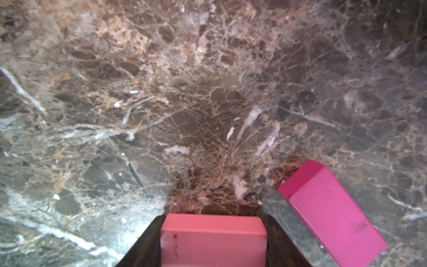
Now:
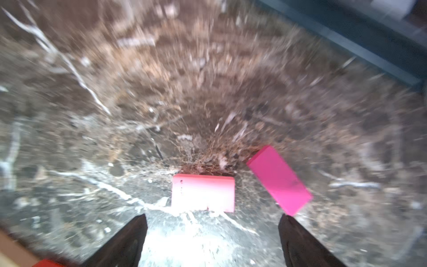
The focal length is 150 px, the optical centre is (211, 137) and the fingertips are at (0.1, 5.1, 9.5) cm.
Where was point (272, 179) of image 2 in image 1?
[324, 221]
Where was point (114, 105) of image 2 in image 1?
[51, 97]
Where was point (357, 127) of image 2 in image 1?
out of view
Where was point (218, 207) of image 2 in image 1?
out of view
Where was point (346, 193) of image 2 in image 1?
[423, 228]
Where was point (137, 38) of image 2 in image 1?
out of view
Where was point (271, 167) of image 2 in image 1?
[325, 202]
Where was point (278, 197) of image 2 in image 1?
[333, 248]
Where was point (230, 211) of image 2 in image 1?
out of view
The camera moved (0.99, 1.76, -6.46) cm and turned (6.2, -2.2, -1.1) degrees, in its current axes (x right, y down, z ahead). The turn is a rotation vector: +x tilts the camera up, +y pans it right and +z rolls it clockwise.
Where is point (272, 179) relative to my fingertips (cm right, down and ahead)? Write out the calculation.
Match in image 1: (324, 221)
Lens distortion: small
Without the rotation = (324, 221) rotated by (-6.2, 2.2, 1.1) degrees = (340, 250)
Shift in y = 250 - 179 = 71 px
Pixels from centre = 250 - 137 = 113 px
Depth = (focal length * move down - pixels from centre * move ahead) / shift = (150 * 1.76 - 113 * (-6.46)) / 71 = (264 - (-729.98)) / 71 = 993.98 / 71 = 14.0 cm
Right of the camera: about 5.7 cm
Down from the camera: about 3.7 cm
Offset = (right, down, depth) - fingertips = (5.7, 3.7, 14.0) - (0.1, 5.1, 9.5) = (5.6, -1.4, 4.5) cm
If I closed now, would that point be between the fingertips? no
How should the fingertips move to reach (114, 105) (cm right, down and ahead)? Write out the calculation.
Match in image 1: (51, 97)
Lens distortion: small
Without the rotation = (51, 97) rotated by (-6.2, 2.2, 1.1) degrees = (67, 112)
Shift in x = 67 - 114 = -47 px
Pixels from centre = 67 - 211 = -144 px
Depth = (focal length * move right - pixels from centre * move ahead) / shift = (150 * 0.99 - (-144) * (-6.46)) / (-47) = (148.5 - 930.24) / (-47) = -781.74 / (-47) = 16.6 cm
Right of the camera: about -10.7 cm
Down from the camera: about -3.2 cm
Offset = (right, down, depth) - fingertips = (-10.7, -3.2, 16.6) - (0.1, 5.1, 9.5) = (-10.8, -8.3, 7.1) cm
If I closed now, would that point be between the fingertips? no
